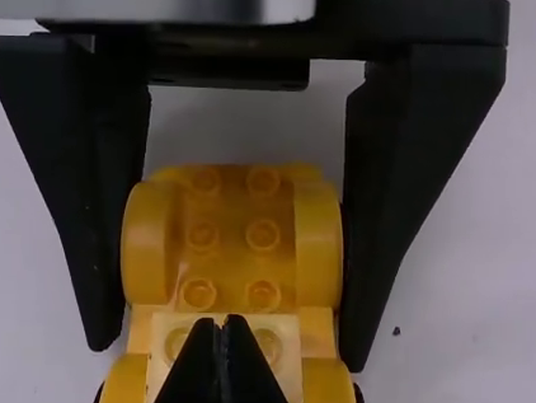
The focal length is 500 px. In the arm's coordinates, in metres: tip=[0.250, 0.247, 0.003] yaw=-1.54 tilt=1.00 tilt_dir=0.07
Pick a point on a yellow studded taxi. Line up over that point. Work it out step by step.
Yellow studded taxi: pixel (230, 235)
Spot straight below the gripper: (234, 378)
Error right in the picture: about 0.001 m
Error up in the picture: about 0.029 m
Picture right, in the arm's axes = (cos(yaw), sin(yaw)) = (cos(-1.54), sin(-1.54)) = (0.031, -1.000)
Picture up, in the arm's axes = (-sin(yaw), cos(yaw)) = (1.000, 0.031)
Move = error right * picture right + error up * picture up = 0.001 * (0.031, -1.000) + 0.029 * (1.000, 0.031) = (0.029, 0.000) m
New position = tip + move = (0.250, 0.247) + (0.029, 0.000) = (0.279, 0.247) m
Length of the move = sqrt(0.029^2 + 0.000^2) = 0.029 m
Already lined up (within 0.02 m)? 0.029 >= 0.02, so no
